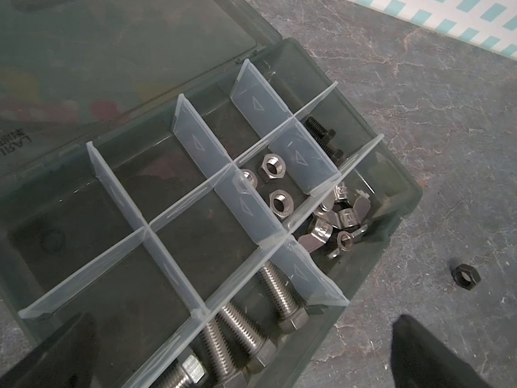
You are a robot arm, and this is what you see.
**Question:** Of the two ends of the x-interval covering the silver nut located at <271, 170> and the box lid, which, right or left, is set by the silver nut located at <271, 170>?
**Answer:** Right

**Question:** Which way should the wrist shift in the image, right or left, to go from hovering above the silver nut located at <271, 170> to hovering above the box lid?
**Answer:** Left

**Question:** Discarding the one that sits lower in the picture, which of the box lid or the silver nut located at <271, 170> is kept?
**Answer:** The box lid

